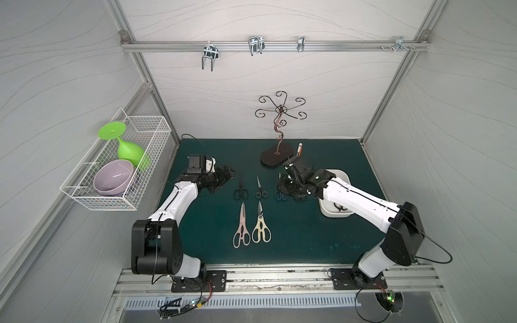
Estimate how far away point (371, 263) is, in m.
0.60
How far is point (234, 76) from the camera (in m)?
0.96
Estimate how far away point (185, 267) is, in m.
0.56
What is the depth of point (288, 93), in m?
0.98
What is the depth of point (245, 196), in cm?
100.2
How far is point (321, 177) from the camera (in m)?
0.59
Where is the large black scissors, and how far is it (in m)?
(241, 192), 0.997 m
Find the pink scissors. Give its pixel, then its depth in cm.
(243, 234), 86.4 cm
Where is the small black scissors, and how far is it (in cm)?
(265, 194), 99.4 cm
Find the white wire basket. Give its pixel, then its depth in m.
(120, 167), 0.622 m
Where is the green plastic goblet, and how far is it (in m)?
(141, 159), 0.627 m
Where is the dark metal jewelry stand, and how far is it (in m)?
(277, 154), 1.147 m
